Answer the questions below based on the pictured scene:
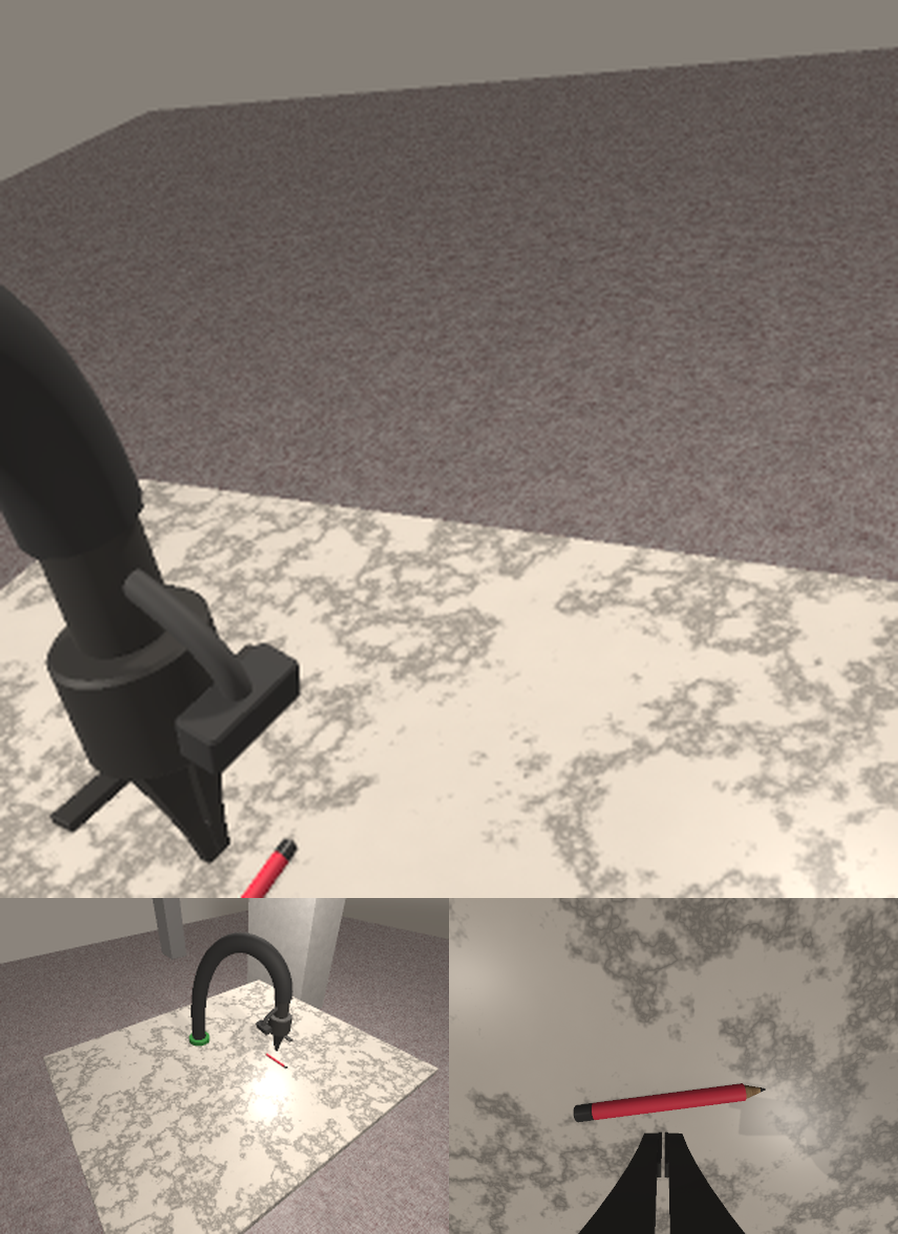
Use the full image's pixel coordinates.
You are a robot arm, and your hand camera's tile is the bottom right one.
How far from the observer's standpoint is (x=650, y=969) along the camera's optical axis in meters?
0.160

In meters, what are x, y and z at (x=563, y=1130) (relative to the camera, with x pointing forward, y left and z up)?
(0.183, 0.072, -0.043)

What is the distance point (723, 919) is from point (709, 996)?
0.041 m

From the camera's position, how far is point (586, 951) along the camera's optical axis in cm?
15.5

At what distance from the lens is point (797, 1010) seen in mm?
171

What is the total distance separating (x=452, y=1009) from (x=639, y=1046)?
0.110m

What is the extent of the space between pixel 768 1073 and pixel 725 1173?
7.6 centimetres

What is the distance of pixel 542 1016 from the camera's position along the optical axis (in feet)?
0.535

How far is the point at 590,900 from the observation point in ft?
0.488

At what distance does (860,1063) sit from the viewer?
0.182 meters

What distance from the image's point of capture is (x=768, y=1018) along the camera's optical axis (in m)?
0.171

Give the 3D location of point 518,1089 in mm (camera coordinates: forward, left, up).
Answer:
(174, 97, -15)

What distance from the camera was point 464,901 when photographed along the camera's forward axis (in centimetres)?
14.5

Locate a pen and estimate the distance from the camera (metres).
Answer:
(664, 1102), 0.170 metres

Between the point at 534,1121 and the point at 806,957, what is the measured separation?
19.1 centimetres
